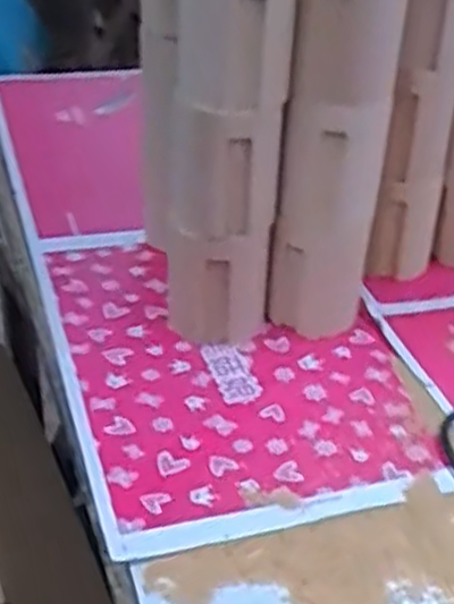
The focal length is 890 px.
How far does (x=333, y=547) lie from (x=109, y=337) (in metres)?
0.277

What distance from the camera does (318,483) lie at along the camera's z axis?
0.595 metres

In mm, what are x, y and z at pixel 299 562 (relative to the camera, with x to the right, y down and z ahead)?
(44, 159, 535)

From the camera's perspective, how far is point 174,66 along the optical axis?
0.663m

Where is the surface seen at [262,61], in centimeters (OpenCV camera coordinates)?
(2.6, -16.9, 63.4)

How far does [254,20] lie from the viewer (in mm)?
614

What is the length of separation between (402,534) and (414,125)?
36.4cm

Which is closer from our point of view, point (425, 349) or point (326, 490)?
point (326, 490)

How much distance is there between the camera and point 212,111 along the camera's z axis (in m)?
0.632

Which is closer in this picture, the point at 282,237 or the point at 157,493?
the point at 157,493

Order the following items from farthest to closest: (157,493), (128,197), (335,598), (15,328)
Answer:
(128,197), (15,328), (157,493), (335,598)

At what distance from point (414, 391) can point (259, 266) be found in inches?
6.22

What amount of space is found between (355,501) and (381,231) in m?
0.303

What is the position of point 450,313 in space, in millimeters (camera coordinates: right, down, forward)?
(199, 10, 784)

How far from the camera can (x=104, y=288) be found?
0.802m

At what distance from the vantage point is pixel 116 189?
1.350 m

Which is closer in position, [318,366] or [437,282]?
[318,366]

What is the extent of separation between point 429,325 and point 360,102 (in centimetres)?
21.3

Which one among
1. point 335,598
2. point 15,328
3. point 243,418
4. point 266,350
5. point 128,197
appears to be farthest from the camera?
point 128,197

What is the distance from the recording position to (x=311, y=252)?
2.378 feet

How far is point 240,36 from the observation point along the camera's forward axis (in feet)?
2.042

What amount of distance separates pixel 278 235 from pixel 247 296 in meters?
0.060

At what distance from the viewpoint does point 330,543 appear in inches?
21.60
